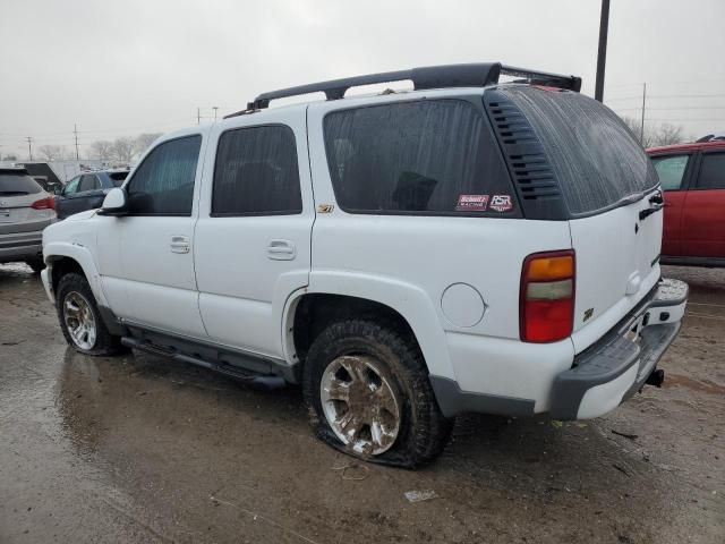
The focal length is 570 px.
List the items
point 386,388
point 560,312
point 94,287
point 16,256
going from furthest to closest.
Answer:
point 16,256, point 94,287, point 386,388, point 560,312

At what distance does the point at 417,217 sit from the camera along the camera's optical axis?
8.72 ft

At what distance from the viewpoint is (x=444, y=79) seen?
2758 millimetres

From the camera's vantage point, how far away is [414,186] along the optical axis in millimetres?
2705

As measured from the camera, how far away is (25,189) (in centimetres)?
888

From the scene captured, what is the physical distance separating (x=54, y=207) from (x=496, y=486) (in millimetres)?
8854

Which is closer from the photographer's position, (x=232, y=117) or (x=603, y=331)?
(x=603, y=331)

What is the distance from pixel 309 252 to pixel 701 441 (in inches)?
98.7

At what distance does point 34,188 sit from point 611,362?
926 centimetres

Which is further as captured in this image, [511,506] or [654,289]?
[654,289]

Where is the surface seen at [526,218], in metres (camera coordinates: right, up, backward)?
(0.68, 0.22, -2.35)

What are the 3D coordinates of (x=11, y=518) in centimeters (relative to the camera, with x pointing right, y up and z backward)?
(-171, -120, -276)

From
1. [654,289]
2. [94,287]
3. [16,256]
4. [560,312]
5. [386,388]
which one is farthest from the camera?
[16,256]

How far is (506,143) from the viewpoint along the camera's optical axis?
8.02 feet

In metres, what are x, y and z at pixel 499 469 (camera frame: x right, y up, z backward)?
(0.73, -1.06, -3.04)

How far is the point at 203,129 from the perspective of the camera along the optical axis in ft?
12.2

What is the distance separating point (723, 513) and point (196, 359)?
313 cm

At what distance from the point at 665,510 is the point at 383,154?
7.07 feet

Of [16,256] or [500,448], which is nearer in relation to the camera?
[500,448]

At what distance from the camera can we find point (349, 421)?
316 cm

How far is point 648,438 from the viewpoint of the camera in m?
3.33

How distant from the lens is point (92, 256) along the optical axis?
4527 mm

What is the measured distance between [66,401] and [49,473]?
1.08 m
